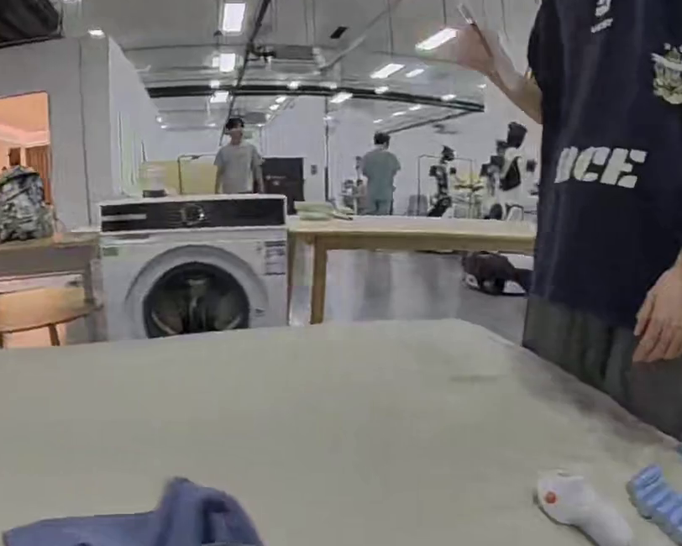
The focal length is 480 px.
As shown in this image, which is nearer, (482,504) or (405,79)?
(482,504)

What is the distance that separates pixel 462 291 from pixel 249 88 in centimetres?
520.4

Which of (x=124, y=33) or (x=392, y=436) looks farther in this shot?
(x=124, y=33)

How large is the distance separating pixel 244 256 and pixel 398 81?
7.767m

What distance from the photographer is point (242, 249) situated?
1441 millimetres

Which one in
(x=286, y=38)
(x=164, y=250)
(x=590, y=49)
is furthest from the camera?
(x=286, y=38)

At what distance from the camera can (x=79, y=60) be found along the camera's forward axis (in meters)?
5.228

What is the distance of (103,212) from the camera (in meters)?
1.311

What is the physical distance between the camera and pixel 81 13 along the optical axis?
256.44 inches

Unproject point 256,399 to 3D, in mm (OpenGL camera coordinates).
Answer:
(-121, -185, -674)

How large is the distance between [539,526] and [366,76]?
886.4 cm

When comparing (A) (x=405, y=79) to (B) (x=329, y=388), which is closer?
(B) (x=329, y=388)

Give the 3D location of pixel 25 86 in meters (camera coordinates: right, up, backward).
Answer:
(-3.913, 2.613, -5.028)

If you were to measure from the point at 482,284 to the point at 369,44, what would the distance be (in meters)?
5.866

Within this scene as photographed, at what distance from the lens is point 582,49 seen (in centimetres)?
68.0

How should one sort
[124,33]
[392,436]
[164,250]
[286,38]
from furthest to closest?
[286,38] > [124,33] > [164,250] > [392,436]

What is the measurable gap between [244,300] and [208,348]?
0.615 metres

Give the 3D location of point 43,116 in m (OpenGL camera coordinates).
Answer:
(-3.852, 2.274, -5.389)

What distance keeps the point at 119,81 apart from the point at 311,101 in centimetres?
323.6

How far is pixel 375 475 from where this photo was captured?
0.499 m

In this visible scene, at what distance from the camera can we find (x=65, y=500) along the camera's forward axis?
1.283 ft

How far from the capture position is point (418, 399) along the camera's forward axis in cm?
69.9

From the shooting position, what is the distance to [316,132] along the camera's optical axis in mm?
8122
